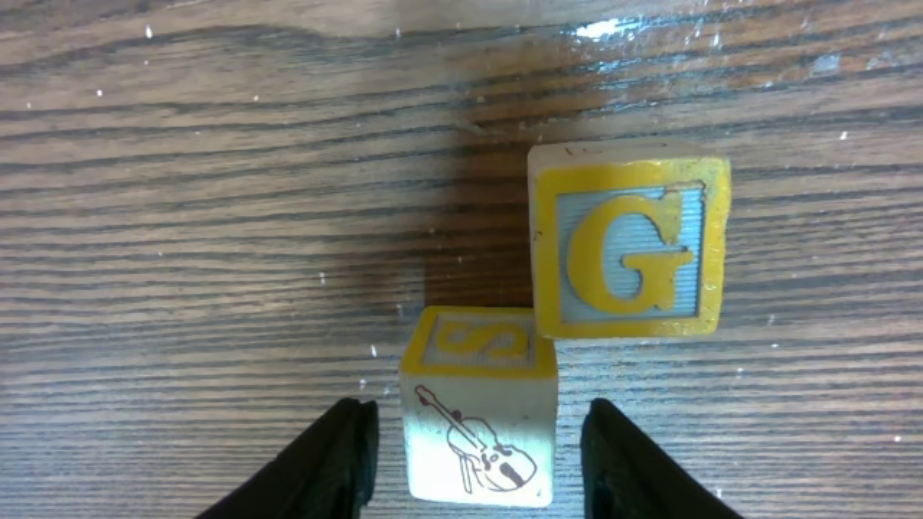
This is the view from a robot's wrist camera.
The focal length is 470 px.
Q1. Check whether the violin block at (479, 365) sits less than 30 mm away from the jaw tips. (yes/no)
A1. yes

